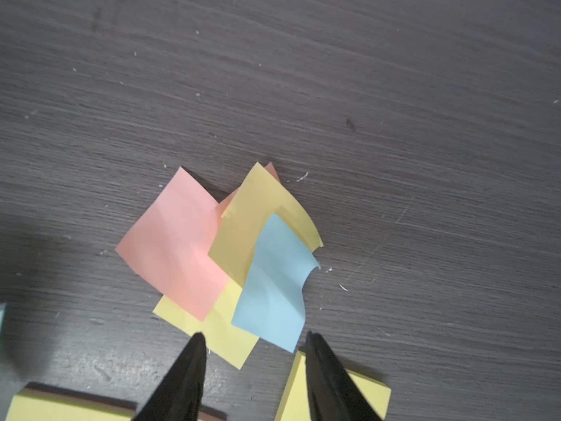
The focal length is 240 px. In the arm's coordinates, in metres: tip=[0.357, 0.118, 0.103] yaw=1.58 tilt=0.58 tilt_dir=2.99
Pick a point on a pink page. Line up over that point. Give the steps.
Pink page: at (163, 247)
Where the gripper would land: (253, 303)
Offset right in the picture ≈ -0.062 m
Offset up in the picture ≈ 0.032 m
Picture right, in the arm's axes = (cos(yaw), sin(yaw)) = (cos(1.58), sin(1.58)) = (-0.009, 1.000)
Picture up, in the arm's axes = (-sin(yaw), cos(yaw)) = (-1.000, -0.009)
Move = offset right × picture right + offset up × picture up = -0.062 × (-0.009, 1.000) + 0.032 × (-1.000, -0.009) = (-0.031, -0.062) m
Goal = tip + move = (0.357, 0.118) + (-0.031, -0.062) = (0.326, 0.056) m
Length of the move = √((-0.031)² + (-0.062)²) = 0.069 m
Lined up already (within 0.02 m)? 0.069 ≥ 0.02, so no
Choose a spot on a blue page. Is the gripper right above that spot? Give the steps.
Blue page: at (270, 311)
Where the gripper would land: (253, 303)
Offset right in the picture ≈ 0.011 m
Offset up in the picture ≈ -0.005 m
Picture right, in the arm's axes = (cos(yaw), sin(yaw)) = (cos(1.58), sin(1.58)) = (-0.009, 1.000)
Picture up, in the arm's axes = (-sin(yaw), cos(yaw)) = (-1.000, -0.009)
Move = offset right × picture right + offset up × picture up = 0.011 × (-0.009, 1.000) + (-0.005) × (-1.000, -0.009) = (0.005, 0.011) m
Goal = tip + move = (0.357, 0.118) + (0.005, 0.011) = (0.362, 0.129) m
Length of the move = √(0.005² + 0.011²) = 0.012 m
Lined up (within 0.02 m)? 0.012 < 0.02, so yes
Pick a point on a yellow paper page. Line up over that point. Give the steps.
Yellow paper page: at (262, 197)
Where the gripper would land: (253, 303)
Offset right in the picture ≈ 0.008 m
Offset up in the picture ≈ 0.064 m
Picture right, in the arm's axes = (cos(yaw), sin(yaw)) = (cos(1.58), sin(1.58)) = (-0.009, 1.000)
Picture up, in the arm's axes = (-sin(yaw), cos(yaw)) = (-1.000, -0.009)
Move = offset right × picture right + offset up × picture up = 0.008 × (-0.009, 1.000) + 0.064 × (-1.000, -0.009) = (-0.064, 0.007) m
Goal = tip + move = (0.357, 0.118) + (-0.064, 0.007) = (0.293, 0.125) m
Length of the move = √((-0.064)² + 0.007²) = 0.064 m
Lined up already (within 0.02 m)? 0.064 ≥ 0.02, so no
